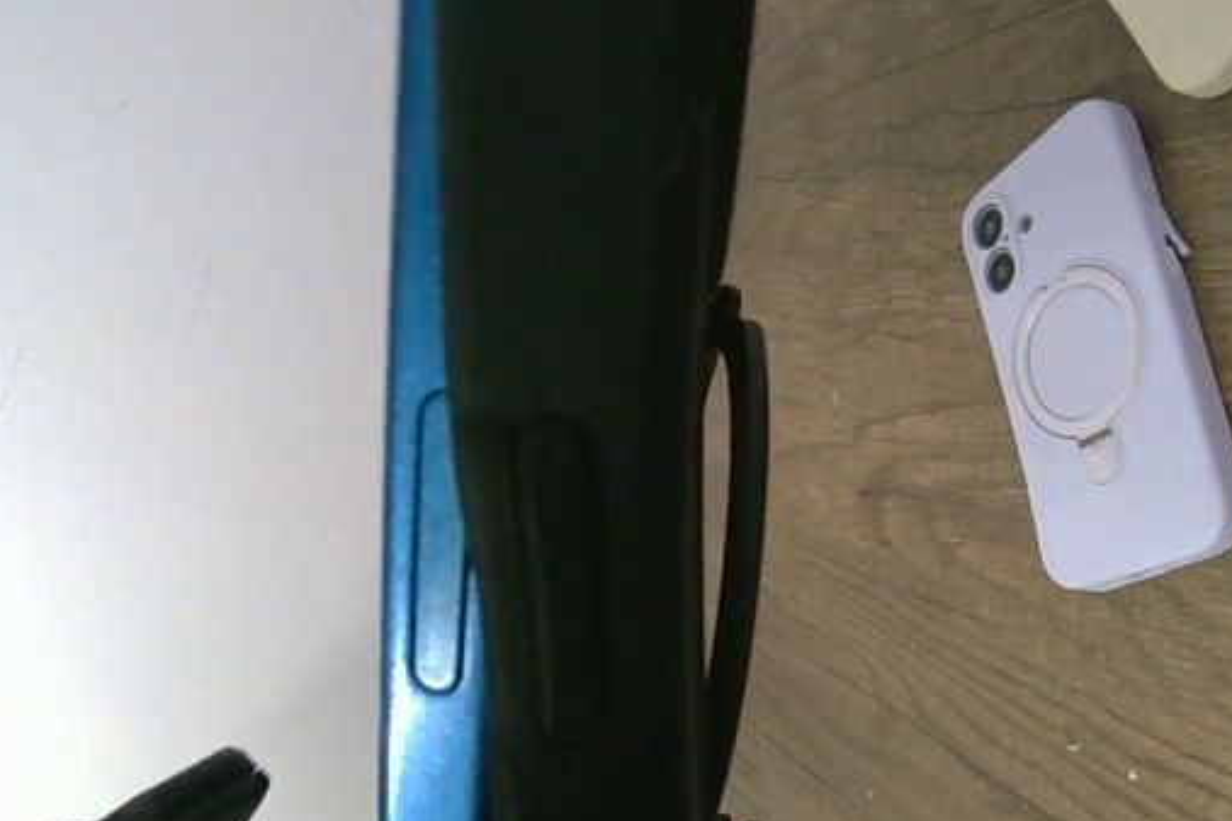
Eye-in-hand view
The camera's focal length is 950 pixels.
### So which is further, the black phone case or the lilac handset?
the lilac handset

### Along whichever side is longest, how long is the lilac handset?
about 15.1 cm

